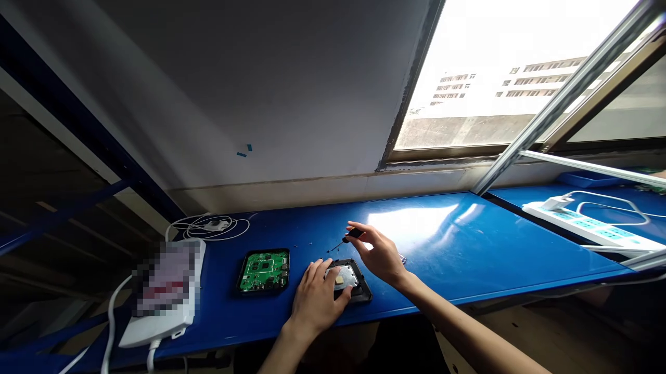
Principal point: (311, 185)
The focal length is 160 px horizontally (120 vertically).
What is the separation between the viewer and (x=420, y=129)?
208.4cm

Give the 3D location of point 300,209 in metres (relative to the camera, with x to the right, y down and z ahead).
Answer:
(-0.041, 0.121, 0.632)

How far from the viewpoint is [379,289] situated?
343 millimetres

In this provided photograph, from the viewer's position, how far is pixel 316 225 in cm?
53.1

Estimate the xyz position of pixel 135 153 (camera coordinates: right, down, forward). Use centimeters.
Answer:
(-49.2, -11.8, 45.8)

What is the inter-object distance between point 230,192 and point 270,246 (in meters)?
0.29

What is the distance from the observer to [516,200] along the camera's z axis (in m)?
0.64

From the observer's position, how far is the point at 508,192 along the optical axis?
2.264 ft

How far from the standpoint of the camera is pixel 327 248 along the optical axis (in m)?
0.44

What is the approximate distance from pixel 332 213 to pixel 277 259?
27.4 centimetres

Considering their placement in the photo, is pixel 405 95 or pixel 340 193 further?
pixel 340 193

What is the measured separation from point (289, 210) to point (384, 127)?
479mm

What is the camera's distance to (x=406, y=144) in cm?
229.7

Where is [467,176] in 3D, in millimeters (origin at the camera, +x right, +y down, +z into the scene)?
(658, -51, 693)

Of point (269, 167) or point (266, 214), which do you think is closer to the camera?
point (269, 167)

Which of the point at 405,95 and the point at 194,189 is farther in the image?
the point at 194,189

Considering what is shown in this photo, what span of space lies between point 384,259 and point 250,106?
1.691 ft

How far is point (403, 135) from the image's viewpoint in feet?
6.98

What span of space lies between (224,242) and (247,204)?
0.19 metres

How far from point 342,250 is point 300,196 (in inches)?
10.90

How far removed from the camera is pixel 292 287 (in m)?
0.34
